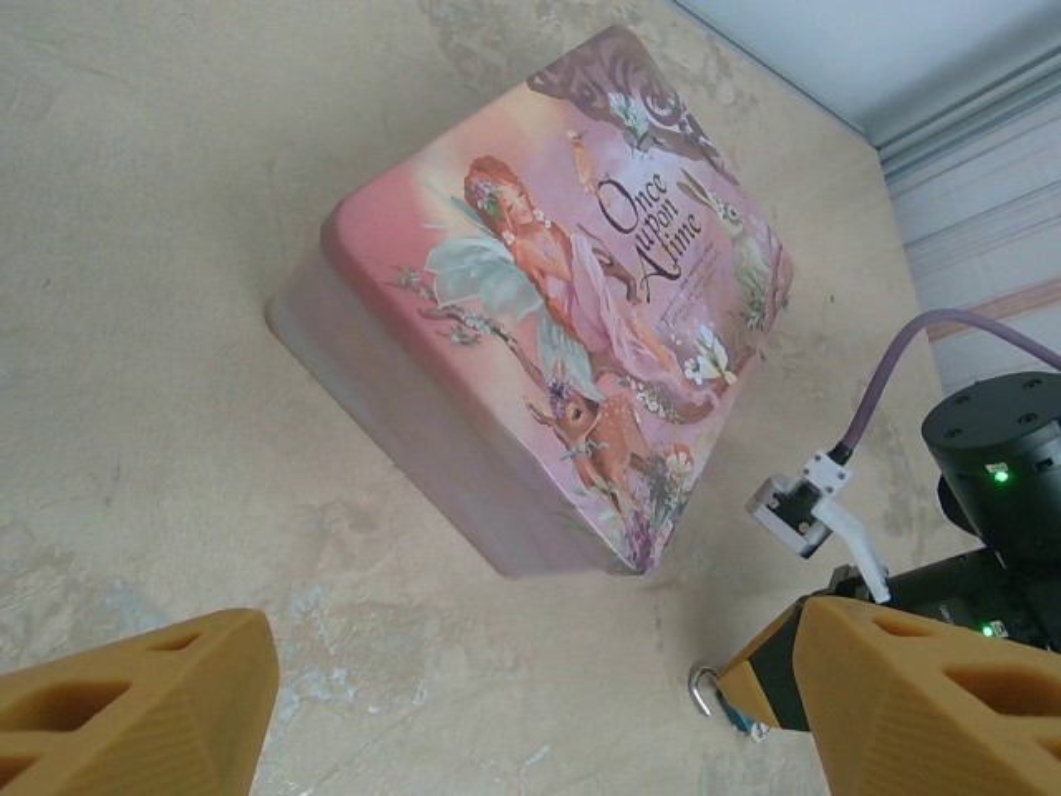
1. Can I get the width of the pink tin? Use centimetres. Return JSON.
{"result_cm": 17.8}
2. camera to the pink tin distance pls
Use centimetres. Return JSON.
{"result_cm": 25.3}
